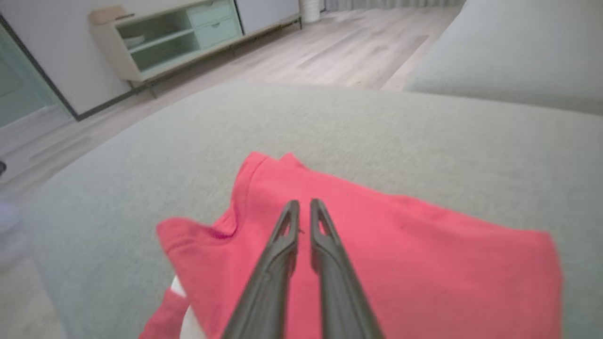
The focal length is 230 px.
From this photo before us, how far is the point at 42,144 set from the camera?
1.472 m

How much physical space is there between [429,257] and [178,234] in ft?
0.498

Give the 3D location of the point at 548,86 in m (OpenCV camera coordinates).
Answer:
(0.413, -0.171, 0.365)

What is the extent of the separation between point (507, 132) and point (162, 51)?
87.70 inches

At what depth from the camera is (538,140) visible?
21.3cm

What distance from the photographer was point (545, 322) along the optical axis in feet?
0.305

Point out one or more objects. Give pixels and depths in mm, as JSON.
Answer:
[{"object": "red cloth", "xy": [400, 245], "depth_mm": 122}, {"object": "low cabinet", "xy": [188, 37], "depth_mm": 1792}]

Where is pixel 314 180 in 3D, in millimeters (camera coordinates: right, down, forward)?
(9, -6, 172)

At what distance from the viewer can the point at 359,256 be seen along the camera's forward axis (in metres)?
0.121

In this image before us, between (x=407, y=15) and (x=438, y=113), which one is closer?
(x=438, y=113)

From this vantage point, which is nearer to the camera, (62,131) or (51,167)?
(51,167)

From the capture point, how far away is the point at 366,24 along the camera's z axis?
7.874ft

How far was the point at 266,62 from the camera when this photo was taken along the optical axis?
1.936 m

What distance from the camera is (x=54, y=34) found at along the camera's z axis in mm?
1358

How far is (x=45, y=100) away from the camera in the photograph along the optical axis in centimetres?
192.7

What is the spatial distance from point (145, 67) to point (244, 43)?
1.263 metres

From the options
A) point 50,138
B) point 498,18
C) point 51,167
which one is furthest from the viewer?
point 50,138

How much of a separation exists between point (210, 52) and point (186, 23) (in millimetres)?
250
